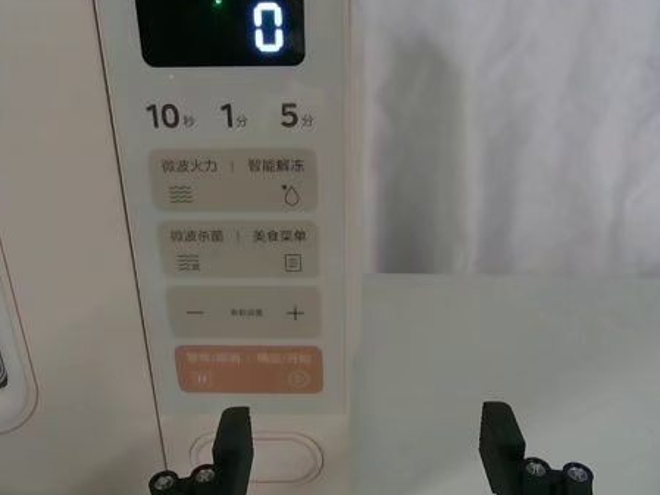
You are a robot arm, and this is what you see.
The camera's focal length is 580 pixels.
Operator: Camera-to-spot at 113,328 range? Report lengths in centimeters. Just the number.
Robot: 22.9
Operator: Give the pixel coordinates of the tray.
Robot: Tray not found.
